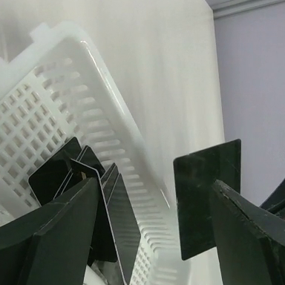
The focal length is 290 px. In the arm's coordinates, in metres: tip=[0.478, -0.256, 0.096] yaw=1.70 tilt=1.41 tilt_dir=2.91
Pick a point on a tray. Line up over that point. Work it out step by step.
Tray: at (50, 83)
Where the gripper would land: (43, 196)
Offset right in the image ≈ -0.014 m, after correcting for the viewing angle (in raw pixels, the point is right of the landing spot)
Offset up in the image ≈ 0.070 m
Image right, in the arm's axes = (cos(yaw), sin(yaw)) = (cos(1.70), sin(1.70)) = (-0.129, 0.992)
Image up, in the arm's axes = (-sin(yaw), cos(yaw)) = (-0.992, -0.129)
Move = offset right × image right + offset up × image up = -0.014 × (-0.129, 0.992) + 0.070 × (-0.992, -0.129) = (-0.068, -0.023) m
New position = tip + move = (0.478, -0.256) + (-0.068, -0.023) = (0.410, -0.279) m
Distance to move = √((-0.068)² + (-0.023)²) = 0.072 m
Lined up already (within 0.02 m)? 0.072 ≥ 0.02, so no
